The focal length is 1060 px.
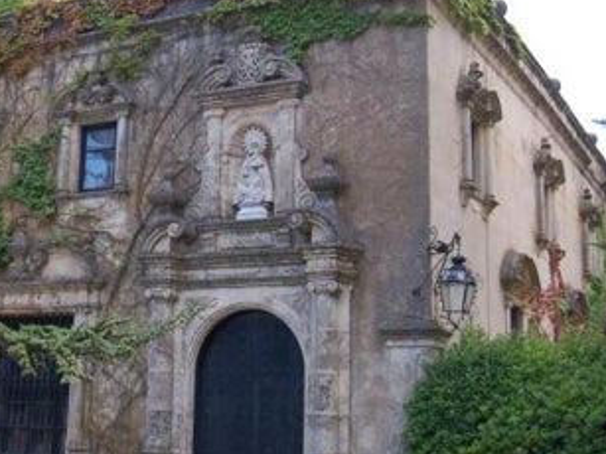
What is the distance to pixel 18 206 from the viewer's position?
14.7m

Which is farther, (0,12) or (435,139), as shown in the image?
(0,12)

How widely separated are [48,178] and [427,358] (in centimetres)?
591

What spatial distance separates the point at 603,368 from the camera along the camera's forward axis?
1105 centimetres

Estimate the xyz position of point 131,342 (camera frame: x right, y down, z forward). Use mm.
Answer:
(-1052, 709, 6496)

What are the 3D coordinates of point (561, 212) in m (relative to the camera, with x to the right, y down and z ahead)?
(4.60, -0.28, 19.61)

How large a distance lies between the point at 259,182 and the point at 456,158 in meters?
2.47

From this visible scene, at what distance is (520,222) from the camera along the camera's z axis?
55.0 ft

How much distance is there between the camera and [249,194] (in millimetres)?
13167

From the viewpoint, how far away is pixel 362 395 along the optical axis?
39.7 feet

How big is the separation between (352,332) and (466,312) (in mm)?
1296

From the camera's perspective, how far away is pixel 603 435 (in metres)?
10.3

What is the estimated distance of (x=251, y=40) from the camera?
13.5 meters

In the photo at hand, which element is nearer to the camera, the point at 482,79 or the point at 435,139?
the point at 435,139

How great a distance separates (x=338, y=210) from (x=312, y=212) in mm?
347

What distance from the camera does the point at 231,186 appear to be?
1333 cm

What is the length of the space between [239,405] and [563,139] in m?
10.0

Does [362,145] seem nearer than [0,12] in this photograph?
Yes

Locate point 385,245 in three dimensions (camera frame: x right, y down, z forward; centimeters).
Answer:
(94, 21, 1234)

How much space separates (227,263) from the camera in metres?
12.9

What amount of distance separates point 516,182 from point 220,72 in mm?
5443
